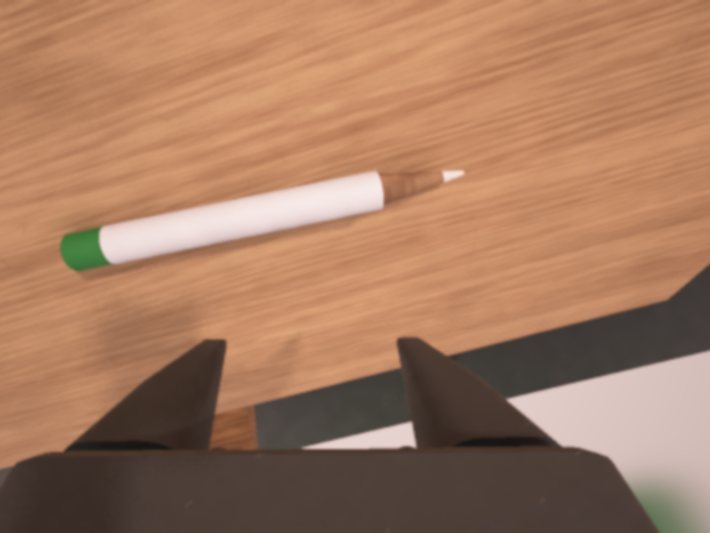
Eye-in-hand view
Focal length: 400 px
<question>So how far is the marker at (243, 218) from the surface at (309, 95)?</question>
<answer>roughly 1.7 in</answer>
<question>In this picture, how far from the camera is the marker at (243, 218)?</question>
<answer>roughly 5.1 in</answer>
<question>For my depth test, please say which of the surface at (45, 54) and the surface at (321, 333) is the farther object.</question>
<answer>the surface at (321, 333)</answer>
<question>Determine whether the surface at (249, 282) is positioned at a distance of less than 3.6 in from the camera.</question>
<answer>no</answer>
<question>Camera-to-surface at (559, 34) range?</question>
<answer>roughly 4.7 in</answer>
